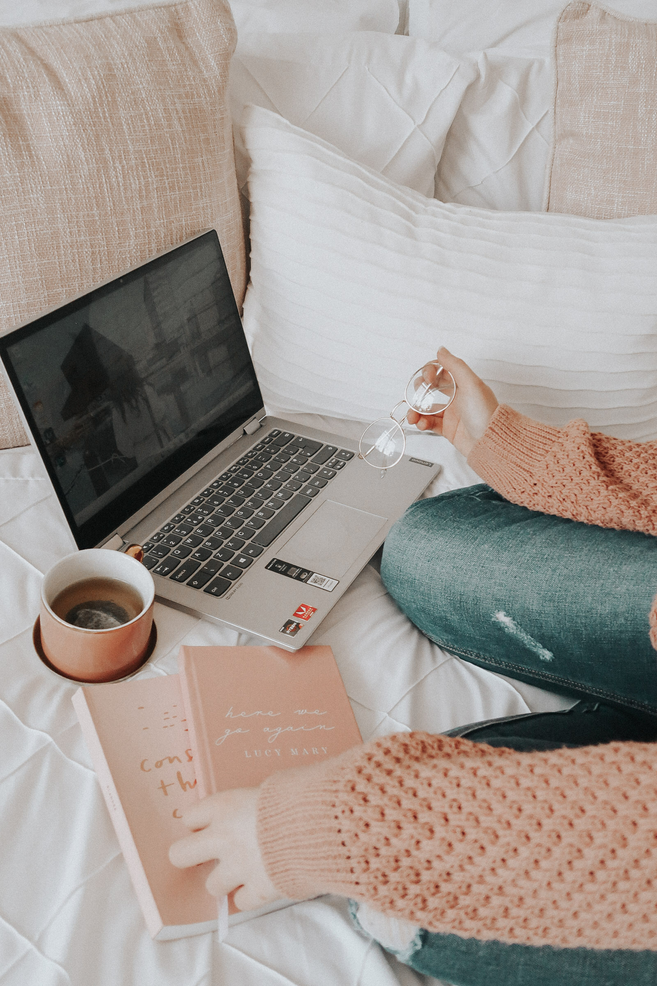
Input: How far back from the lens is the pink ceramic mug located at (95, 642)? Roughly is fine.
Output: It's 77 cm away.
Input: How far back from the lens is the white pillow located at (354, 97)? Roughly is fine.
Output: It's 118 cm away.
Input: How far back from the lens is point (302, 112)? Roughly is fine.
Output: It's 116 cm away.
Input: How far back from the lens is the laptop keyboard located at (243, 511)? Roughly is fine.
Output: It's 100 cm away.
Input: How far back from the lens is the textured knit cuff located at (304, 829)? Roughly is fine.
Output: It's 66 cm away.
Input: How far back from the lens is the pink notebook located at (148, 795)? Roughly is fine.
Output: It's 73 cm away.
